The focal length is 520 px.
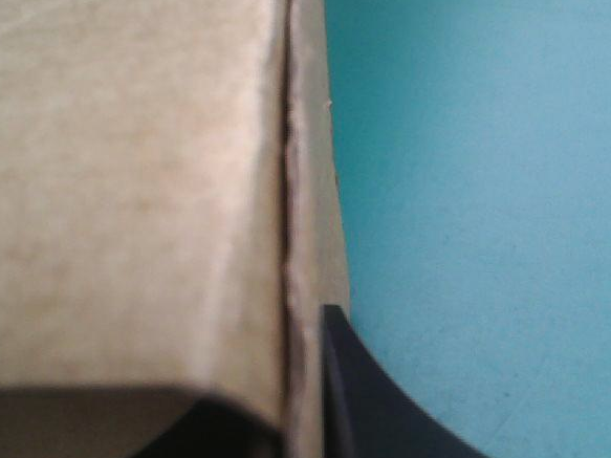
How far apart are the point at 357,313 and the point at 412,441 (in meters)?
0.19

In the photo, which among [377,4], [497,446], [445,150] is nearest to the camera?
[497,446]

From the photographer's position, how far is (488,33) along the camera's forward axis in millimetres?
344

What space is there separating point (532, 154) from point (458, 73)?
7.5cm

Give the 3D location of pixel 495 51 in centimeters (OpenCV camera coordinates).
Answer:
(12.2, -11.5, 33.5)

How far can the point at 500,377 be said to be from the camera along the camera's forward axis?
23.6 centimetres

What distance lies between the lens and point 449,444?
69 millimetres

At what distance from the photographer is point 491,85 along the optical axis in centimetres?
32.2

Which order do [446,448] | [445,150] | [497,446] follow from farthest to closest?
[445,150]
[497,446]
[446,448]

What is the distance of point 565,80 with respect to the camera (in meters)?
0.32

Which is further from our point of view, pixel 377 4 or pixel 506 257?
pixel 377 4

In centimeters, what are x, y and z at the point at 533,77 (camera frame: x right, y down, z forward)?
(14.0, -9.3, 32.0)

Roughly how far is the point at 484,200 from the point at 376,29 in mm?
156

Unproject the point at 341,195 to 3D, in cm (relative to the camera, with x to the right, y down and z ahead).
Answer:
(2.0, -1.9, 29.6)

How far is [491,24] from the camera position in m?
0.35

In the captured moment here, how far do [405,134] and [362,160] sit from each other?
0.03 meters

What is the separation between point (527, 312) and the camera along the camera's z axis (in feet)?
0.82

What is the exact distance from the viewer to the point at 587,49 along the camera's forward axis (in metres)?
0.32

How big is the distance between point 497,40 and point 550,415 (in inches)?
9.16

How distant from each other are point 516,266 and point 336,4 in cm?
23.5

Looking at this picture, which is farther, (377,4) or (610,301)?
(377,4)

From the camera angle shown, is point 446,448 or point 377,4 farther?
point 377,4

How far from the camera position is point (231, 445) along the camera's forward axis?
0.223 ft
